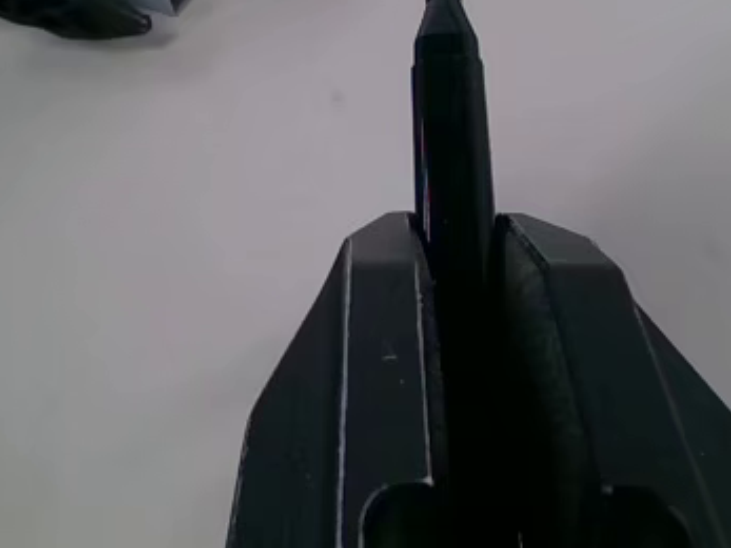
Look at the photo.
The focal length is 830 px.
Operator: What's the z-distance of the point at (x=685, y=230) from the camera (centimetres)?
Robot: 20.8 cm
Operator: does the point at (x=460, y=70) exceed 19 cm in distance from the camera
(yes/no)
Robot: No
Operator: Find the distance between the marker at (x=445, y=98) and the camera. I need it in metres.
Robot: 0.096 m
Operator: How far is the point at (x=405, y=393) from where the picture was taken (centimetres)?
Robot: 6.4 cm
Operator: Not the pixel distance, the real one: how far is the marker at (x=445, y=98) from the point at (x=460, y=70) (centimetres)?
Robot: 0.4 cm
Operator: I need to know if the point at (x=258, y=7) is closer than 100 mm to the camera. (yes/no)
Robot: No
